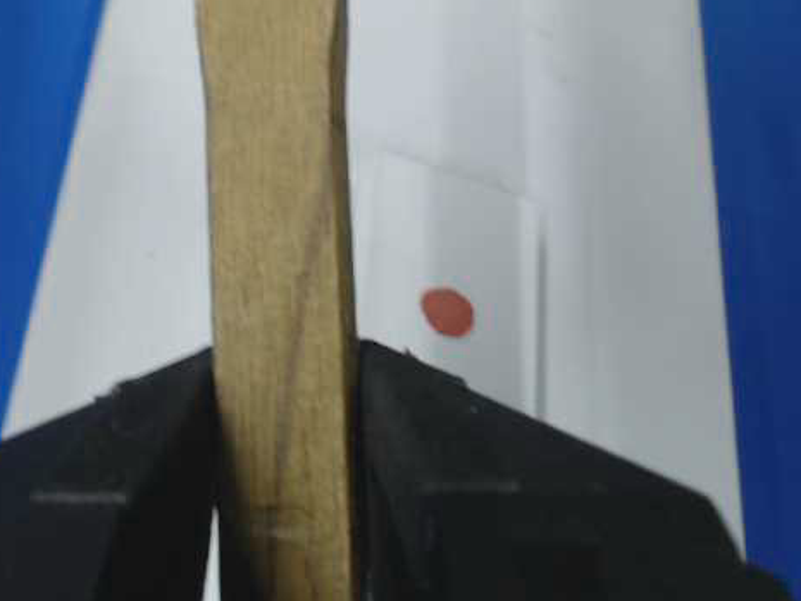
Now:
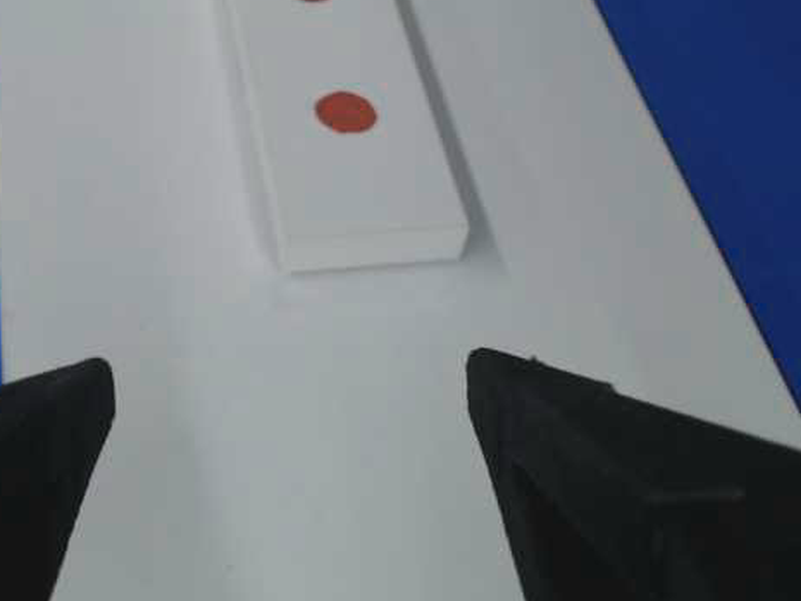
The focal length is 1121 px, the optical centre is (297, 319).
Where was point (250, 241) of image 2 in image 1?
out of view
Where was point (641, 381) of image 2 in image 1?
out of view
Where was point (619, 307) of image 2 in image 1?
out of view
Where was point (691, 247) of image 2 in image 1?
out of view
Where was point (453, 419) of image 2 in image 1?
out of view
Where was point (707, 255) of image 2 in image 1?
out of view
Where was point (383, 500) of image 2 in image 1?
out of view
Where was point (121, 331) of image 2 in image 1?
out of view
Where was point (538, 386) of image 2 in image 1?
on the gripper
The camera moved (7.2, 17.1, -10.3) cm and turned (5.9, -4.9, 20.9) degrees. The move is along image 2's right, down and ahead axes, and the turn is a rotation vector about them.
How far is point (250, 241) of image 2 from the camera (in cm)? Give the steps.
In image 1: out of view, so can't triangulate
Depth by eye ≈ 34.6 cm
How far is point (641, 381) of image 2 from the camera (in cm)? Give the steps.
In image 1: out of view, so can't triangulate
Depth by eye ≈ 33.1 cm
